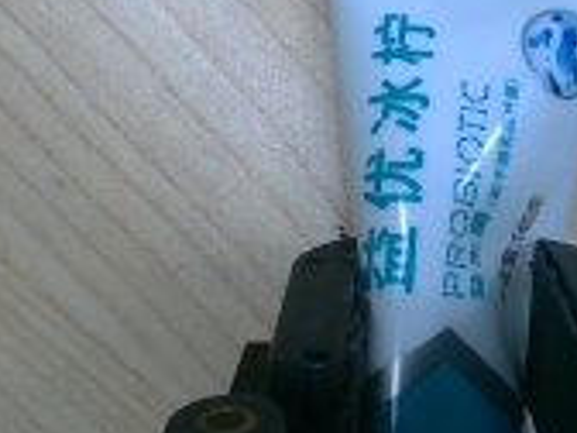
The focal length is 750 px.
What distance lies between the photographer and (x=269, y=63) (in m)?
0.122

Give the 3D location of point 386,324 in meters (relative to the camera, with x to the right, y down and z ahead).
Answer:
(0.012, 0.013, 0.088)

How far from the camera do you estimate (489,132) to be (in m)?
0.090

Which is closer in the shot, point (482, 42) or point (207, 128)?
point (482, 42)

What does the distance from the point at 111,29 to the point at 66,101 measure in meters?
0.014

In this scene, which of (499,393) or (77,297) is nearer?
(499,393)

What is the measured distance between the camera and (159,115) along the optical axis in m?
0.122

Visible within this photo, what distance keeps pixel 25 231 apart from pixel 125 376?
0.089ft

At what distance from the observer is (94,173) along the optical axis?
121mm

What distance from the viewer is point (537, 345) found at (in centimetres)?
8.6

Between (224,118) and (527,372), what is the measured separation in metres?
0.061

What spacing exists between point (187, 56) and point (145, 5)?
0.011 m

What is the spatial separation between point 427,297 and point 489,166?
0.058 feet

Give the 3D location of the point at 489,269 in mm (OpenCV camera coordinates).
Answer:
(25, 7, 89)

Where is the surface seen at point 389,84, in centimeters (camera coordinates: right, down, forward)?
(1.3, -1.6, 9.1)

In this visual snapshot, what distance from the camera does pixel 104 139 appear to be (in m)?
0.122

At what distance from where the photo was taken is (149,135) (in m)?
0.121

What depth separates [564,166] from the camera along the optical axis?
92mm

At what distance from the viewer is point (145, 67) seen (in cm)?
12.3

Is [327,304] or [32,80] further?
[32,80]

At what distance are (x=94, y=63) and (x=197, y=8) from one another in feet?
0.061
